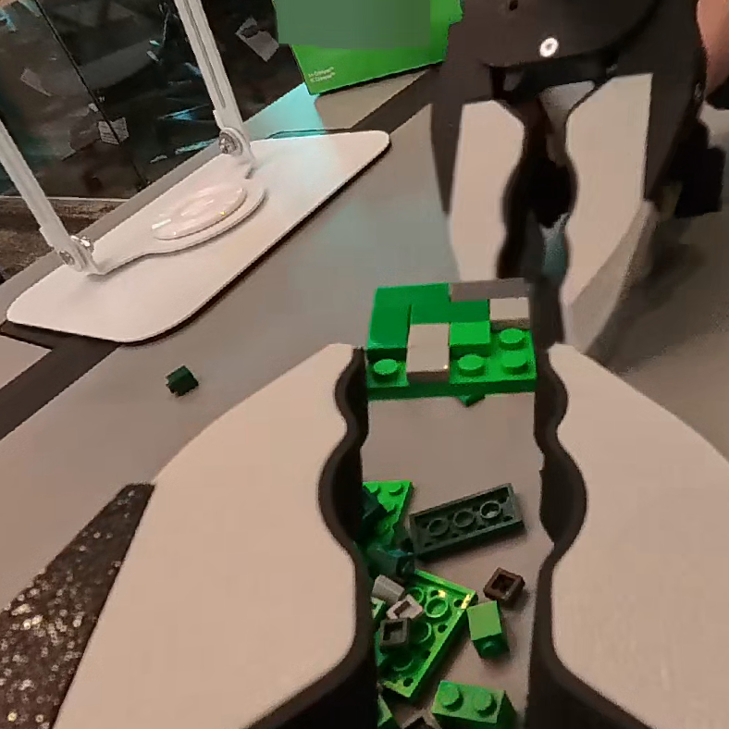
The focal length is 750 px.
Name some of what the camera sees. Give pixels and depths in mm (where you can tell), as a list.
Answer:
- assembly (544, 306)
- white stand (198, 229): 463 mm

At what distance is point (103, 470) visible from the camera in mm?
312

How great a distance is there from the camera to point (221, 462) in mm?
100

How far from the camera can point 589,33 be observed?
239 millimetres

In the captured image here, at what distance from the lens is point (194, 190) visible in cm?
54.1

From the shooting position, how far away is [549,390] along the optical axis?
0.386 ft
